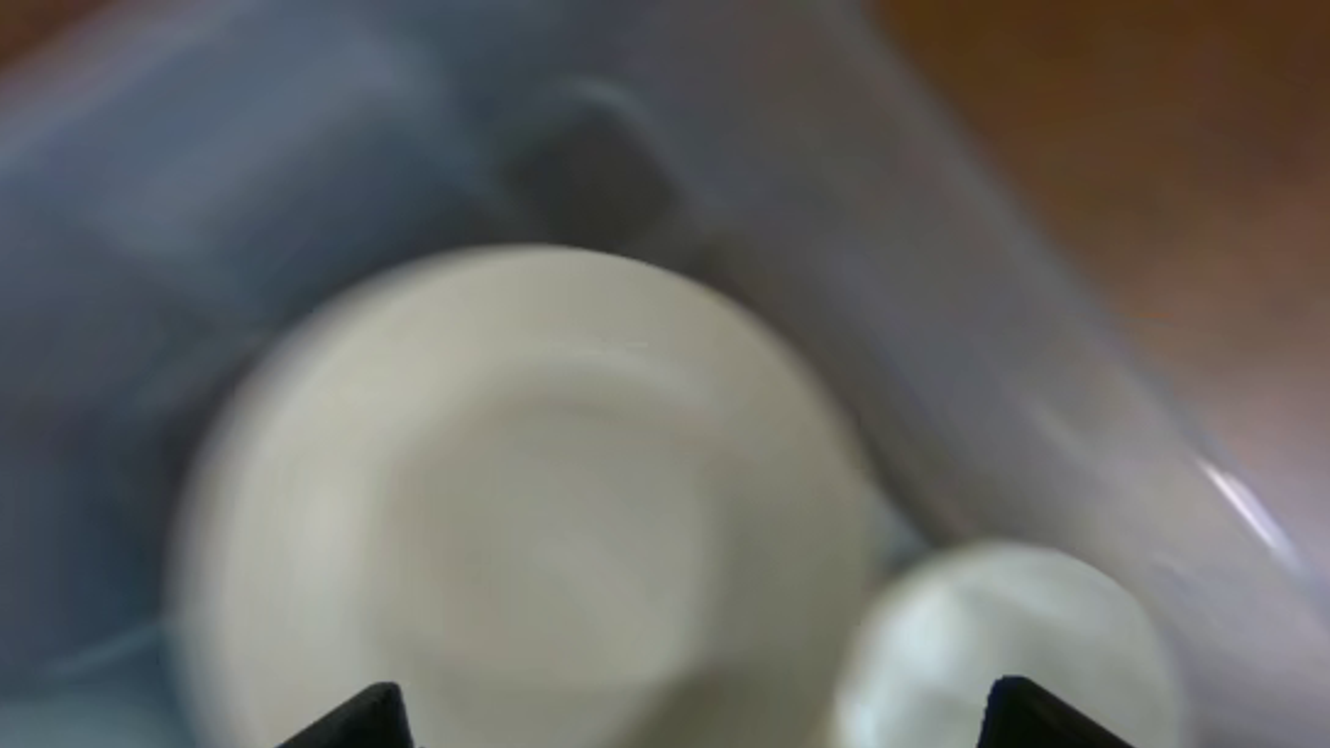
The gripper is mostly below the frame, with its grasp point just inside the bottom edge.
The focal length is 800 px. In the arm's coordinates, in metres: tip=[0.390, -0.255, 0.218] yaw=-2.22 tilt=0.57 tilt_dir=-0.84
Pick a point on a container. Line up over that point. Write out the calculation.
Container: pixel (245, 147)
Going straight down, the gripper lands at: (638, 589)
Offset right in the picture ≈ -0.116 m
Offset up in the picture ≈ 0.127 m
Picture right, in the arm's axes = (cos(yaw), sin(yaw)) = (cos(-2.22), sin(-2.22)) = (-0.605, -0.797)
Picture up, in the arm's axes = (-sin(yaw), cos(yaw)) = (0.797, -0.605)
Move = offset right × picture right + offset up × picture up = -0.116 × (-0.605, -0.797) + 0.127 × (0.797, -0.605) = (0.171, 0.016) m
Target = tip + move = (0.390, -0.255) + (0.171, 0.016) = (0.561, -0.239) m
Distance to move = √(0.171² + 0.016²) = 0.172 m
Lined up before moving (within 0.02 m)? 0.172 ≥ 0.02, so no
